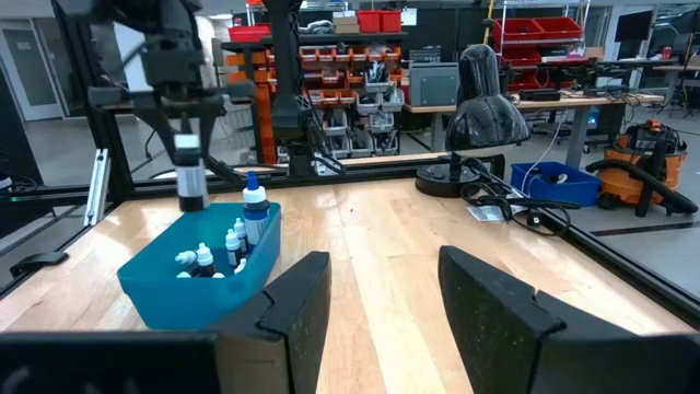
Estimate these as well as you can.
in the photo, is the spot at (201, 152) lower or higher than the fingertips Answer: In the photo, the spot at (201, 152) appears higher than the fingertips.
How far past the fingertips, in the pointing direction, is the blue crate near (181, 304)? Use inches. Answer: Estimated 7.2 inches.
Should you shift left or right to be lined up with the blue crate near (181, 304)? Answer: I'm going with left.
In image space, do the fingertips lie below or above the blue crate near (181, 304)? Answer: In the shot, the fingertips are above the blue crate near (181, 304).
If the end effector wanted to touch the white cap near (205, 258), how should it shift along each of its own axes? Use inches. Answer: Move 7.0 inches left, 5.8 inches down and 10.0 inches forward.
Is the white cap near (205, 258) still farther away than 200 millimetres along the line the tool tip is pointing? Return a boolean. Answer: True
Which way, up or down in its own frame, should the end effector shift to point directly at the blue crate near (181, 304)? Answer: It's down in the gripper's frame.
